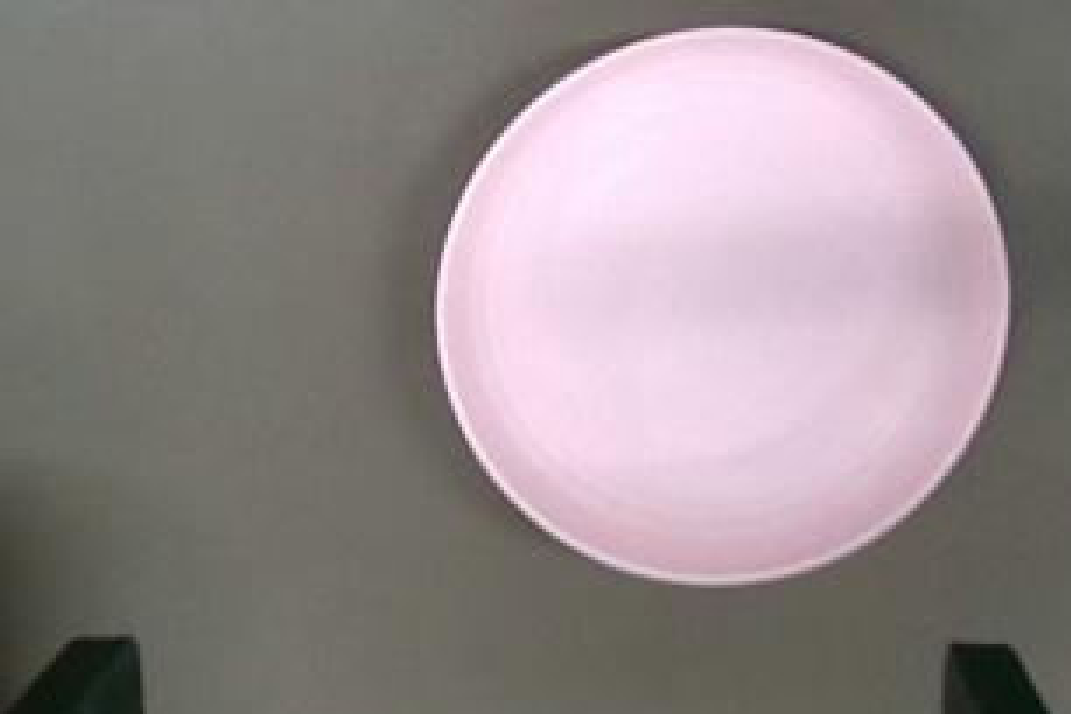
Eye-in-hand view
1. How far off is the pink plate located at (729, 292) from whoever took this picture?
approx. 19.3 in
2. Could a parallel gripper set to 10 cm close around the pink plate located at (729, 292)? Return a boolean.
false
